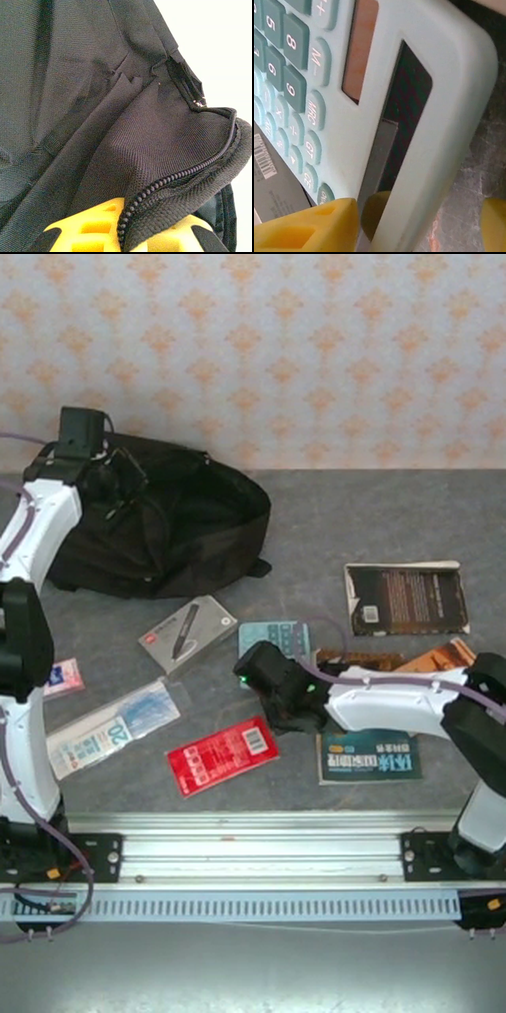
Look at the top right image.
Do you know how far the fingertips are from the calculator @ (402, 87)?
0.051 m

